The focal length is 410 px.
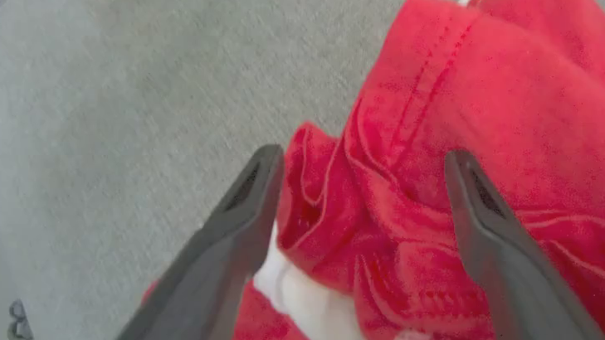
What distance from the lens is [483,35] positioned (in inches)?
4.32

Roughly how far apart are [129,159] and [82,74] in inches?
2.61

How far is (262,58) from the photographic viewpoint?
17.7 centimetres

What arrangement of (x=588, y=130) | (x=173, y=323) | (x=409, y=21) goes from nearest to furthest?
(x=173, y=323)
(x=588, y=130)
(x=409, y=21)

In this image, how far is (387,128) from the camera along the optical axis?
12.2cm

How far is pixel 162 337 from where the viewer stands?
0.218 ft

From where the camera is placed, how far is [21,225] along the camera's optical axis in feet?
0.711

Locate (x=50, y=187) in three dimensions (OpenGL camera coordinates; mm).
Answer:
(-122, -8, -214)

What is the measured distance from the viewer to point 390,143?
121mm

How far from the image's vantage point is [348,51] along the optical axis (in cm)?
16.0

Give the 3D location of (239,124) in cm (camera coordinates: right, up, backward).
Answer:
(-2.6, 1.9, -17.4)

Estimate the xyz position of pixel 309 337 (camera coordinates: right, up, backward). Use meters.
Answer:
(0.003, -0.050, -0.130)

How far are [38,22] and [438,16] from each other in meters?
0.247

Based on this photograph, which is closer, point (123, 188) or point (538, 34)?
point (538, 34)

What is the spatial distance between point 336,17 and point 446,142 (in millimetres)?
81

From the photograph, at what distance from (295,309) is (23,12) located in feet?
0.842

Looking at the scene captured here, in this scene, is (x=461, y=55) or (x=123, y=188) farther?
(x=123, y=188)

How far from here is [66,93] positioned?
0.227 m

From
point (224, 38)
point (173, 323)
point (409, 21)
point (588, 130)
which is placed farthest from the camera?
point (224, 38)

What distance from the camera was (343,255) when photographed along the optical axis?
4.98 inches

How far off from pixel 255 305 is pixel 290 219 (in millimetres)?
30

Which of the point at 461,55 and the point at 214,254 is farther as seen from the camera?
the point at 461,55
